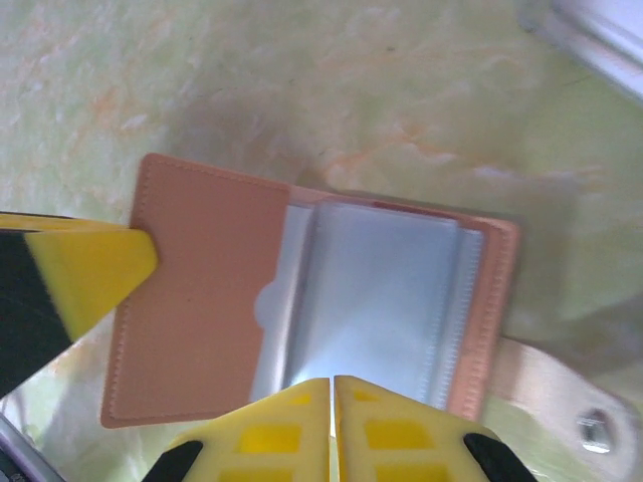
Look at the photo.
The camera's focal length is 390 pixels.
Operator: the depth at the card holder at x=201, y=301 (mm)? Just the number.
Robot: 153
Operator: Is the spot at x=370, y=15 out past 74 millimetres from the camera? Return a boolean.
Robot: true
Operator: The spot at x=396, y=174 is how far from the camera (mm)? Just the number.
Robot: 166
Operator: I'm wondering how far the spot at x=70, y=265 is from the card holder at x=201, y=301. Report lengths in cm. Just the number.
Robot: 5.1
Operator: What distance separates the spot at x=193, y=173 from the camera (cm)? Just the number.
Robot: 14.4
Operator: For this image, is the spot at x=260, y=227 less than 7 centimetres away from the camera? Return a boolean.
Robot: false
